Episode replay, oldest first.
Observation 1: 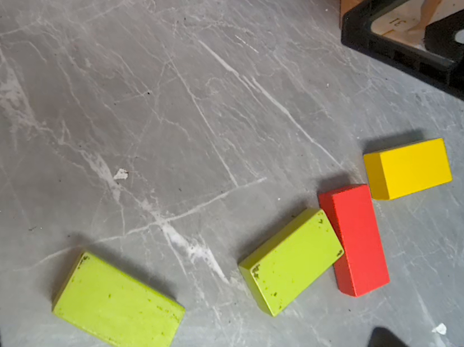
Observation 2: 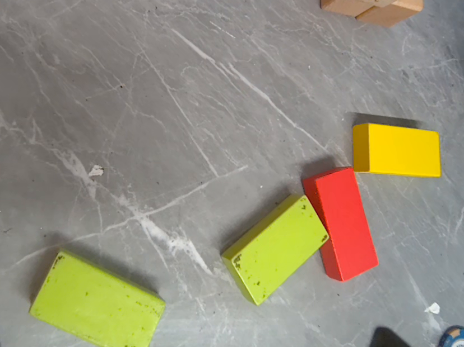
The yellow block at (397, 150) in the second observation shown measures three centimetres across.
